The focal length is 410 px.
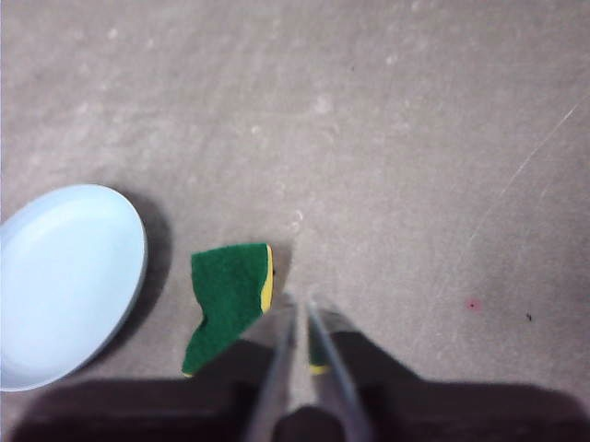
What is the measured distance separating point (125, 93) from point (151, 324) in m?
0.311

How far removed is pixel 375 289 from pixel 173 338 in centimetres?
17.5

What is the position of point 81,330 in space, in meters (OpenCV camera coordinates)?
(-0.197, 0.099, 0.374)

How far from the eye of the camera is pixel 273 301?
1.135 feet

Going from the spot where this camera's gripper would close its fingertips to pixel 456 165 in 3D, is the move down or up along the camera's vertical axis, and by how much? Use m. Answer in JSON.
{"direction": "up", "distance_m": 0.073}

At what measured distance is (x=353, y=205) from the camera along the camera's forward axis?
36.9 cm

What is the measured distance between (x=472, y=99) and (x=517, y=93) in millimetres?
38

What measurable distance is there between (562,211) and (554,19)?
8.48 inches

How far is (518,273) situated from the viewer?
1.008 feet

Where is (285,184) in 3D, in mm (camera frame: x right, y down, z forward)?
(-16, -34, 398)

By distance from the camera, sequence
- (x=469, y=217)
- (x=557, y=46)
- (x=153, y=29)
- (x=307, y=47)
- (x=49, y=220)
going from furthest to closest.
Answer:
(x=153, y=29), (x=307, y=47), (x=49, y=220), (x=557, y=46), (x=469, y=217)

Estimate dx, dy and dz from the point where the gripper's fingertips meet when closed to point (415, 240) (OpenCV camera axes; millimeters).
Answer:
(92, -9, 205)

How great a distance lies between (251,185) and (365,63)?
18.1cm

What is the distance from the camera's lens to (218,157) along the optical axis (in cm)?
43.7

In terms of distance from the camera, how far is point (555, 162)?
33.9cm

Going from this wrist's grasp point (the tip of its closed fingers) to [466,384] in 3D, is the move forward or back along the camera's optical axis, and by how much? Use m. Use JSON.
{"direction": "back", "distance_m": 0.075}

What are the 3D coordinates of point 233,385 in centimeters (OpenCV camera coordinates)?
(-1.0, 2.3, 5.8)

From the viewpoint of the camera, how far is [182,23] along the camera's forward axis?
56.8 cm

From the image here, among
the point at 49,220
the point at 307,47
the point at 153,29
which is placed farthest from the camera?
the point at 153,29

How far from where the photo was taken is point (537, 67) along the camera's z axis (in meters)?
0.386

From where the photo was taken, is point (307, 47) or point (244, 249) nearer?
point (244, 249)

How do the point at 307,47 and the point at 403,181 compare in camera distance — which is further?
the point at 307,47

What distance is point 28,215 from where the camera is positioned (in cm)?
44.3

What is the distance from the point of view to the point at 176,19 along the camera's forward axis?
0.575 metres

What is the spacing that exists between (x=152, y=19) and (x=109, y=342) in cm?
45.1

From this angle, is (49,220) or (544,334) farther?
(49,220)

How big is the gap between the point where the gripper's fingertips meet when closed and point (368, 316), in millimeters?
200
